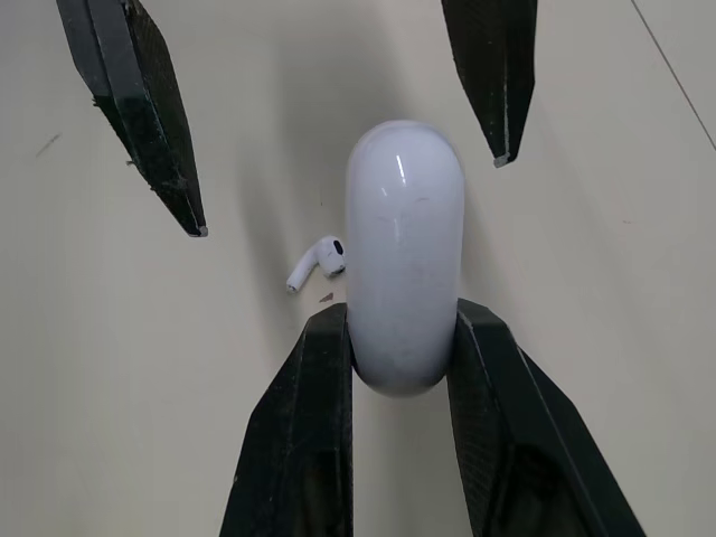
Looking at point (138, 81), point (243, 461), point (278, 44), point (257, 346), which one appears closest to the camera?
point (243, 461)

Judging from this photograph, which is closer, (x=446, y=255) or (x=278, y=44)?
(x=446, y=255)

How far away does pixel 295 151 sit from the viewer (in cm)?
21.4

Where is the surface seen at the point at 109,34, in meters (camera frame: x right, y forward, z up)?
(-0.048, 0.082, 0.045)

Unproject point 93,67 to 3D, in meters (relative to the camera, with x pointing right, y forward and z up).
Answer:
(-0.051, 0.082, 0.039)

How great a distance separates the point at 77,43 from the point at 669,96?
0.299 metres

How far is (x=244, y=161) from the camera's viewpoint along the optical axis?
0.209m

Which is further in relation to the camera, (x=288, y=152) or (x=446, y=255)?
(x=288, y=152)

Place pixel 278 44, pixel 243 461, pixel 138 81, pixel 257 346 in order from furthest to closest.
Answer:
pixel 278 44, pixel 257 346, pixel 138 81, pixel 243 461

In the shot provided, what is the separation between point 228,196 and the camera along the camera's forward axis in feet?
0.662

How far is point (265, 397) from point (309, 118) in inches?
7.18

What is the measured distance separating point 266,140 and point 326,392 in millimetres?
175

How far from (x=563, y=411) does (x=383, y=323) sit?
0.031 meters

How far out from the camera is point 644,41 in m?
0.268

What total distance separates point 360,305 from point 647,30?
31.0 cm

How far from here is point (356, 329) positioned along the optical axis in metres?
0.080

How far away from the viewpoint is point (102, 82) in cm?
8.3

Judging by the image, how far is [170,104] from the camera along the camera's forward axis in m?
0.097

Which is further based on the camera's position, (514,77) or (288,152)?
(288,152)

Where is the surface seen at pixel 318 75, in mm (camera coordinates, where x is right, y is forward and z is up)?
(-22, 231, 104)

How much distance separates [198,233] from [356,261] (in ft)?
0.132

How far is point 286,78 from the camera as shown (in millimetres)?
228

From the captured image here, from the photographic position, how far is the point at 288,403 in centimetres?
6.6
